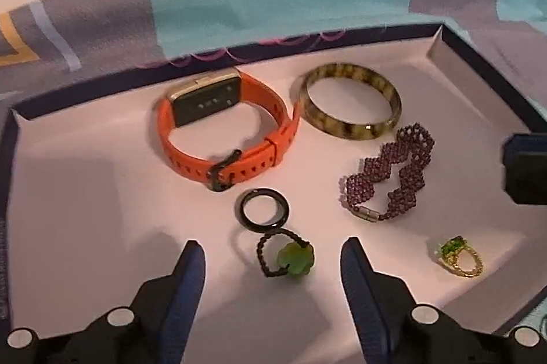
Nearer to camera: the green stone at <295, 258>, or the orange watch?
The green stone.
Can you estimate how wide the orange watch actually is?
6.7cm.
